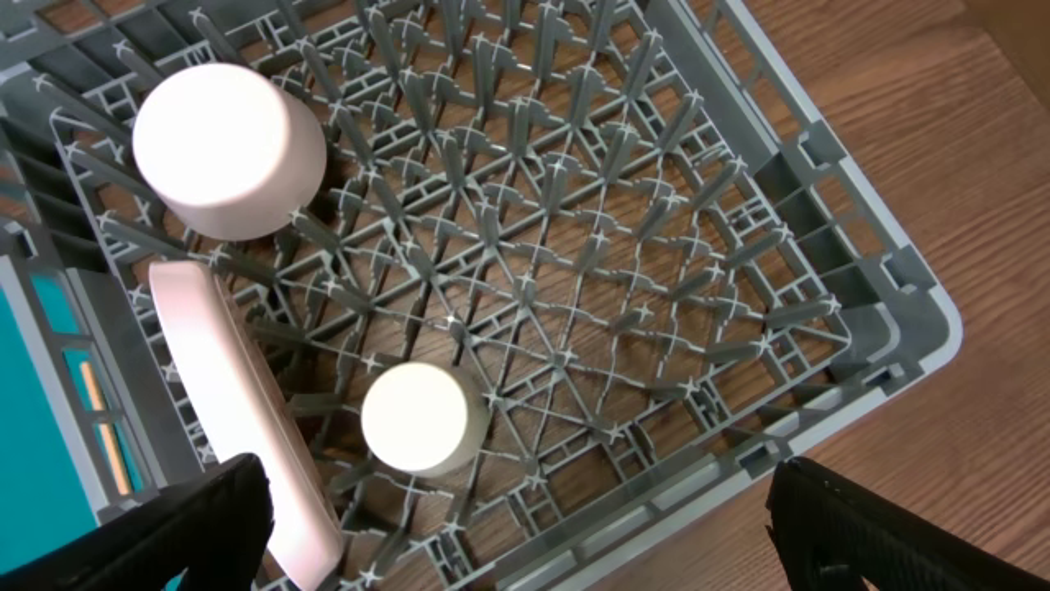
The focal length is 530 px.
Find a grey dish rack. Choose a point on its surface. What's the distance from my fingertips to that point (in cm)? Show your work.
Where the fingertips would meet: pixel (519, 488), depth ~ 9.5 cm
Grey dish rack: pixel (545, 214), depth ~ 41.2 cm
Ahead = object depth - fingertip depth = 41.2 - 9.5 = 31.7 cm
Right of the fingertips ~ 1.9 cm
Down from the fingertips ~ -9.6 cm
Total distance = sqrt(ahead**2 + right**2 + down**2) = sqrt(31.7**2 + 1.9**2 + (-9.6)**2) = 33.2 cm
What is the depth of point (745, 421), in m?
0.385
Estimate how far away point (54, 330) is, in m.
0.311
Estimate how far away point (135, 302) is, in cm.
39.1
